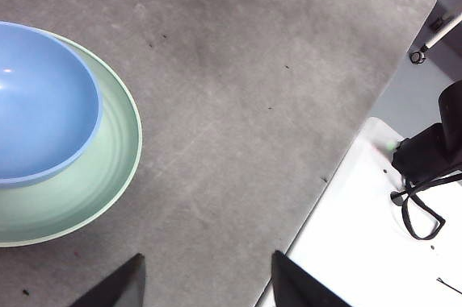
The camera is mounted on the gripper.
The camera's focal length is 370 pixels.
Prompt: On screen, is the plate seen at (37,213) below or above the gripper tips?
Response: Above.

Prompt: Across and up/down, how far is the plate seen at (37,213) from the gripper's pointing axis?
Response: Left: 12.4 cm / down: 4.7 cm.

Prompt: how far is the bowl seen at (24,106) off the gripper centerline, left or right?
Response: Left: 14.3 cm.

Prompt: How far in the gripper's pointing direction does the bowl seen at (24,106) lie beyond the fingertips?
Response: 17.9 cm.

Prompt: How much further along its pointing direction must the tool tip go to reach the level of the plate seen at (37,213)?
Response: 13.3 cm.

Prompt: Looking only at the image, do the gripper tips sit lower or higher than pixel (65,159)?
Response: Lower.

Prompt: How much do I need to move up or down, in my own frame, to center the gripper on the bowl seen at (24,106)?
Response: Up: 2.1 cm.

